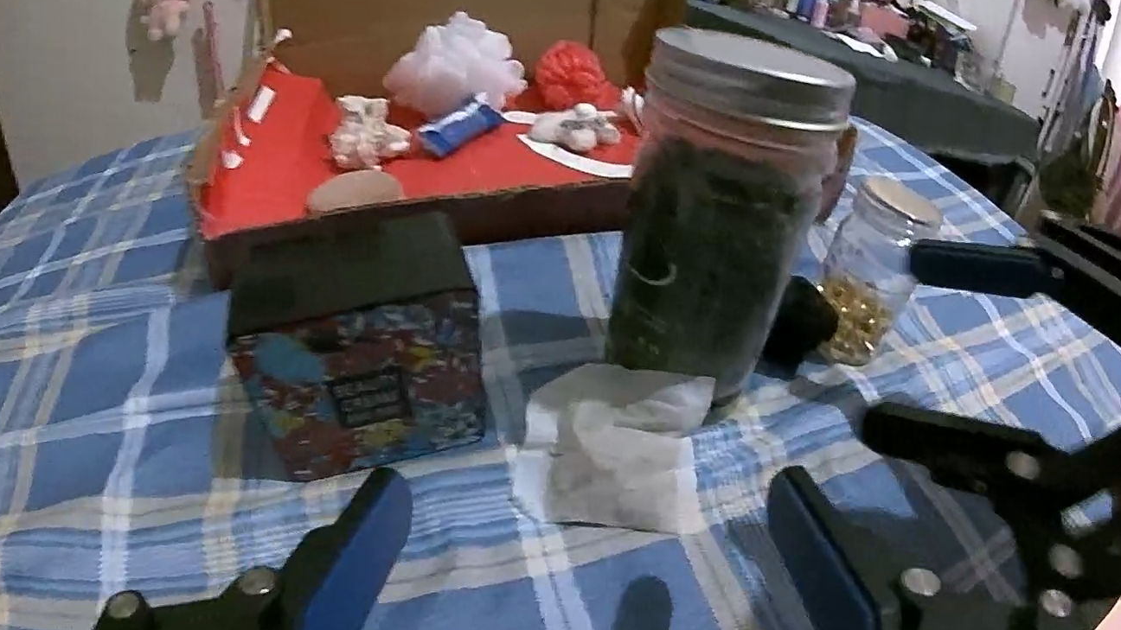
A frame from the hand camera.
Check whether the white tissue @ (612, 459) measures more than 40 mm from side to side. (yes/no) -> Yes
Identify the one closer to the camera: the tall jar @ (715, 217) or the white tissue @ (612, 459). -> The tall jar
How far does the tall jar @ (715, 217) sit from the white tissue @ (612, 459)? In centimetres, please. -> About 7.8 cm
